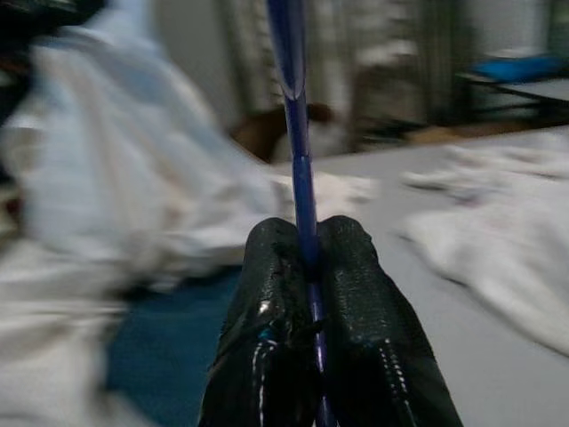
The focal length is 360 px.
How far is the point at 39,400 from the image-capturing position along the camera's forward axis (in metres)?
0.247

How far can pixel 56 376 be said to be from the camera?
0.259 meters

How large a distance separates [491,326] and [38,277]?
359mm

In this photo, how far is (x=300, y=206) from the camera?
8.7 cm

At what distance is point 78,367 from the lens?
263 millimetres

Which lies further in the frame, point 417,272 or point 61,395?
point 417,272

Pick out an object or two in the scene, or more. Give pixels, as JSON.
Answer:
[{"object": "hanger", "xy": [297, 106]}]

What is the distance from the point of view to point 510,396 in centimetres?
21.4

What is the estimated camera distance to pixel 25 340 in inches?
10.99

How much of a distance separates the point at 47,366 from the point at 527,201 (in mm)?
450

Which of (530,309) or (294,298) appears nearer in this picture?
(294,298)

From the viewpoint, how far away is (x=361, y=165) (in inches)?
30.63

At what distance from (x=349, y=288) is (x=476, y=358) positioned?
23.0 centimetres

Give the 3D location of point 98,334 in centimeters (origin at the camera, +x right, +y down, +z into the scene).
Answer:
(-15.0, 9.8, 28.6)

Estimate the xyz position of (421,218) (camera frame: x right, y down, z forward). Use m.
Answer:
(0.157, 0.008, 0.416)

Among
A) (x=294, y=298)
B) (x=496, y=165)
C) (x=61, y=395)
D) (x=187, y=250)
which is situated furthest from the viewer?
(x=496, y=165)

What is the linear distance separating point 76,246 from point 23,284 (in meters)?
0.048

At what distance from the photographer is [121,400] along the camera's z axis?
0.243m
